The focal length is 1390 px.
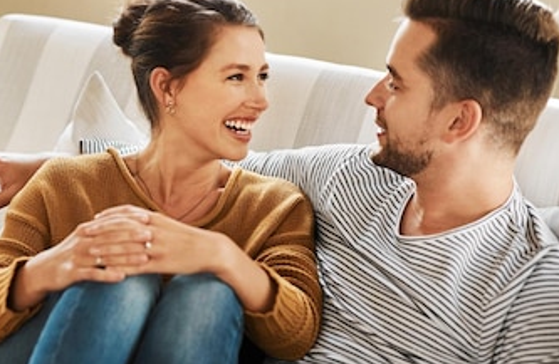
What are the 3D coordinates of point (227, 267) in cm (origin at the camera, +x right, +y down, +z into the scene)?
(-6, 10, 166)

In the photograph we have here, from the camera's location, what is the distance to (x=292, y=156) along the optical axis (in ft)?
6.53

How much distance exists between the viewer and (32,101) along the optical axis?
2.56m

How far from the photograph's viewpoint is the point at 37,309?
177cm

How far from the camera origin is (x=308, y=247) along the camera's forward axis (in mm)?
1837

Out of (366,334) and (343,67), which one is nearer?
(366,334)

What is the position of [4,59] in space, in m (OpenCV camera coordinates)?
(-0.53, -0.24, 2.64)

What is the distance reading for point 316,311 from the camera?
5.75ft

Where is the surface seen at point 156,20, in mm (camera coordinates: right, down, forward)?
(-169, -223, 1924)

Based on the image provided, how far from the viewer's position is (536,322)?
1601 millimetres

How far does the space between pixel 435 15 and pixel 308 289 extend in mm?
377

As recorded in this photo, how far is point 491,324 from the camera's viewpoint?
5.38 feet

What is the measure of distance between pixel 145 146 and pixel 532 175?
0.56 metres

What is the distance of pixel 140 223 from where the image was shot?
1.67 meters

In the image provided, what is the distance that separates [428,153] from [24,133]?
3.40 feet

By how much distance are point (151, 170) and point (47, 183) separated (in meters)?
0.15

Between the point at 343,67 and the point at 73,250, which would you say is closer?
the point at 73,250

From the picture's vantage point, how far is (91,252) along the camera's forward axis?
1.64 m

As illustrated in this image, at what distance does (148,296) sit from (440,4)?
512 millimetres

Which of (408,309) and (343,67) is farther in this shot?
(343,67)

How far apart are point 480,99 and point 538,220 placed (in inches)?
6.5
